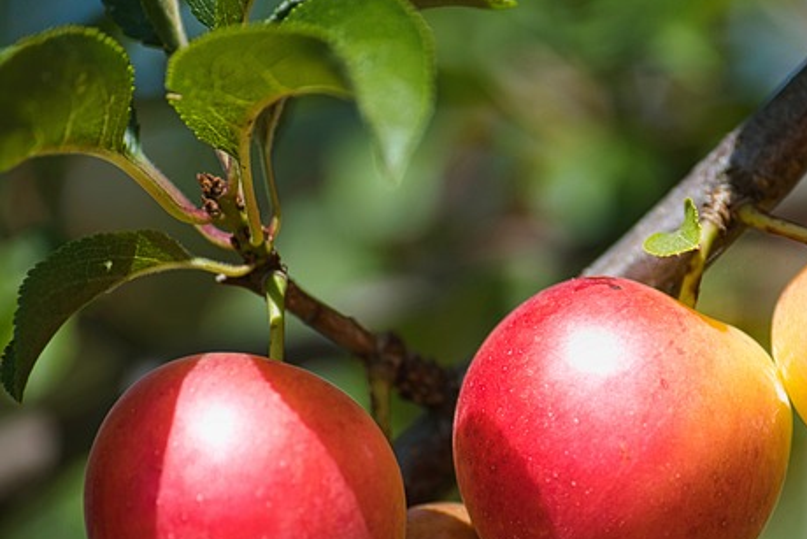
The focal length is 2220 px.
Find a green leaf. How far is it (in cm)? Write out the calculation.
Position in the image: (248, 78)
Edges: (172, 102), (334, 51)
Span in pixels = √((334 − 172)² + (102 − 51)²) = 170 px
True span ≈ 1.6 cm
Depth = focal length × true span ÷ span in pixels = 2220 × 1.6 ÷ 170 = 20.9 cm
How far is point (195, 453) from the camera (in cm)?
21.6
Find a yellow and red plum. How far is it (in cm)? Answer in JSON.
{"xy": [242, 525], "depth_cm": 21.4}
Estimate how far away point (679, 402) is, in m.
0.225
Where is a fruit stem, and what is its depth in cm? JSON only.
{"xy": [785, 227], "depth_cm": 25.0}
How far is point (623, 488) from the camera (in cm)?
22.3
